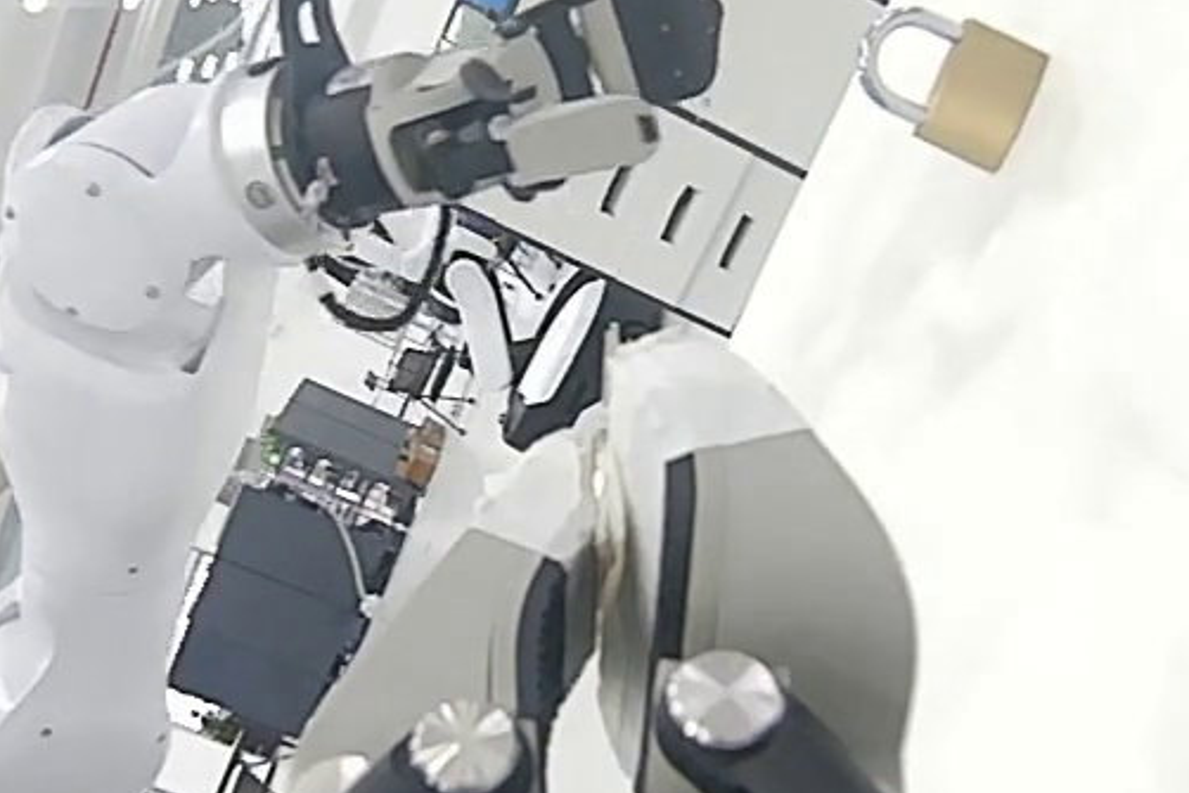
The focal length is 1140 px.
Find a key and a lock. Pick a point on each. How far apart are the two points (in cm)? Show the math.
Key: pixel (607, 498), depth ~ 11.3 cm
Lock: pixel (965, 93), depth ~ 39.9 cm
Difference across the image ~ 18.7 cm
Depth difference = 39.9 - 11.3 = 28.6 cm
Straight-line distance = sqrt(difference across the image**2 + depth difference**2) = sqrt(18.7**2 + 28.6**2) = 34.2 cm
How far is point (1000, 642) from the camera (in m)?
0.290
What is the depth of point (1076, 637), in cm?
26.1
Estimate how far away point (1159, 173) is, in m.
0.301
